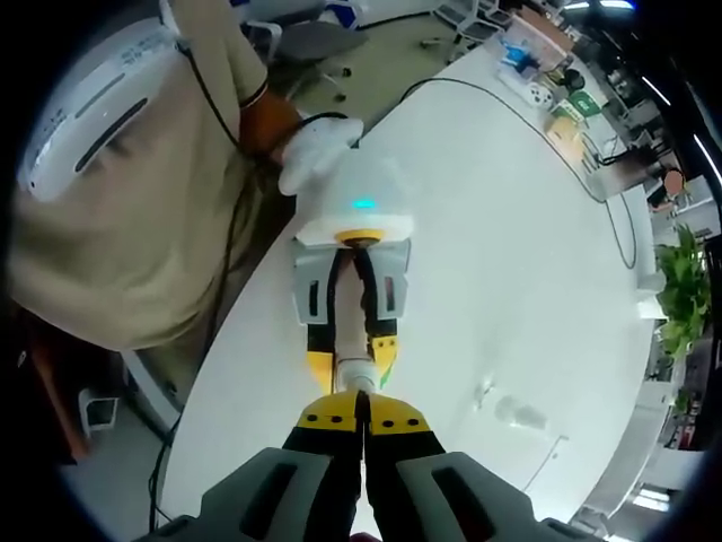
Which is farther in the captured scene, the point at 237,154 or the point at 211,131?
the point at 237,154

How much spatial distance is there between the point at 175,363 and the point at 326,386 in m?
0.26

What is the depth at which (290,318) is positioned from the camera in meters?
0.23

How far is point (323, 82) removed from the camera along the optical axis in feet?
3.46

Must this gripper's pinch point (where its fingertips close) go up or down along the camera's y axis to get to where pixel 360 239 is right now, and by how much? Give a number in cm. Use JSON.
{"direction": "up", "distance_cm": 7.6}

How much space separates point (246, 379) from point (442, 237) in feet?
0.88

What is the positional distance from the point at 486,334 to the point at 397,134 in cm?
28.3

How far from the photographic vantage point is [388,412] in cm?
8.5

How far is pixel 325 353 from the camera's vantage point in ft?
0.57

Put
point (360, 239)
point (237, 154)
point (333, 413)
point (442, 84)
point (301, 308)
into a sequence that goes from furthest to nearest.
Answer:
1. point (442, 84)
2. point (237, 154)
3. point (301, 308)
4. point (360, 239)
5. point (333, 413)

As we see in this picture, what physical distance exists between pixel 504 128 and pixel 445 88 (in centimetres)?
13.2

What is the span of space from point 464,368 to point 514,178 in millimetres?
298

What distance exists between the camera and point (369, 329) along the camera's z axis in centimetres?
18.5

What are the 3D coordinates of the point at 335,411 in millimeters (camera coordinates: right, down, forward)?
(-14, 52, 84)

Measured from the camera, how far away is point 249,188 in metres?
0.27

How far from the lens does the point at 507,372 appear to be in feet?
0.86

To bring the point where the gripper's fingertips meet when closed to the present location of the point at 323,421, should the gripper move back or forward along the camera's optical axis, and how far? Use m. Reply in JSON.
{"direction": "back", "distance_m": 0.051}

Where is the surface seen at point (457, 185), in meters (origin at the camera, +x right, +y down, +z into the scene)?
(0.115, -0.122, 0.285)

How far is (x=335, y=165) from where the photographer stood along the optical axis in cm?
11.4

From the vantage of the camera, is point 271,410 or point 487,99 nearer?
point 271,410

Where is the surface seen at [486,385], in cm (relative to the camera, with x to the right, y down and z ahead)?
(14.7, 13.5, 25.5)

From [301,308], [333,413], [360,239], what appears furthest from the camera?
[301,308]

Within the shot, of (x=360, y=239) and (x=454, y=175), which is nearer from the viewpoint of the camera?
(x=360, y=239)

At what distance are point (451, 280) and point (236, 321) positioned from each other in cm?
23.9

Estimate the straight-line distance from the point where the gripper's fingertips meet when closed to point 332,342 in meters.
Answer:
0.06

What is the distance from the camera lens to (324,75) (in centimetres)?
105.8

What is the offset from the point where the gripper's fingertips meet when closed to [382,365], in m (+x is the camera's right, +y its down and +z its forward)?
(-0.001, 0.014, 0.055)
